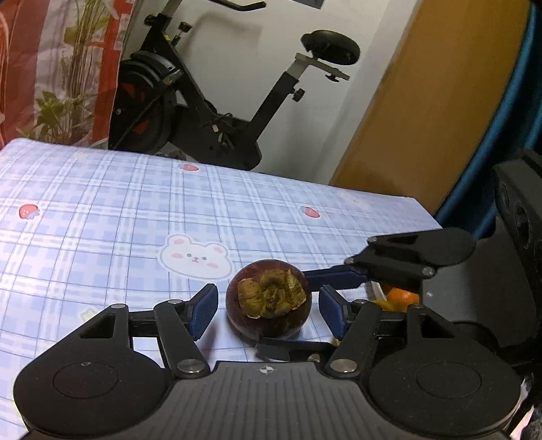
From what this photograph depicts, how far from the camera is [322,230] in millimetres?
327

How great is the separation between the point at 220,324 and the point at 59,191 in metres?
0.227

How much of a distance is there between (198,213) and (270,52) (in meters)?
1.024

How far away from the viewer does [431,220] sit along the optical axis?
0.531 metres

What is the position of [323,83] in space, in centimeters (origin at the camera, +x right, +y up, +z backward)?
(23.4, 61.4, -104.1)

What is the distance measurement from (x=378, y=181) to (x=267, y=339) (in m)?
0.570

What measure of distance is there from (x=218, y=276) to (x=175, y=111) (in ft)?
2.998

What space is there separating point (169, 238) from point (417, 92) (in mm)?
579

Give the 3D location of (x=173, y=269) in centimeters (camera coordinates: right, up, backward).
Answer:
(-8.1, -4.0, -20.2)

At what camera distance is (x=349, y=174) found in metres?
0.620

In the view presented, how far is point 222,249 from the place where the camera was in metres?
0.241

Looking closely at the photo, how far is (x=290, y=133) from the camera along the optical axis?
46.36 inches

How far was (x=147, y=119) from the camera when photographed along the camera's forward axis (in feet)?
3.020

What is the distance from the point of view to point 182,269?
205 mm

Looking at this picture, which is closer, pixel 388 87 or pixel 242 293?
pixel 242 293

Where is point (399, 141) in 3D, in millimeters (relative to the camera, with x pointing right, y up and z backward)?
(303, 188, -546)

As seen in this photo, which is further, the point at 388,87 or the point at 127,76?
the point at 127,76

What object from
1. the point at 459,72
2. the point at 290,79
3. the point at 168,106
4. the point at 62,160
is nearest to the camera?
the point at 62,160

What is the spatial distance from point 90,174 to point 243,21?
1.057 m

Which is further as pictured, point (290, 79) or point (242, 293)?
point (290, 79)

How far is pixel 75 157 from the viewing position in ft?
0.884

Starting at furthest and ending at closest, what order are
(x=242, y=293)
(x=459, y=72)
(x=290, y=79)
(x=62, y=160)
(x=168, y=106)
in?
(x=168, y=106) → (x=290, y=79) → (x=459, y=72) → (x=62, y=160) → (x=242, y=293)

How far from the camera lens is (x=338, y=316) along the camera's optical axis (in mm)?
102
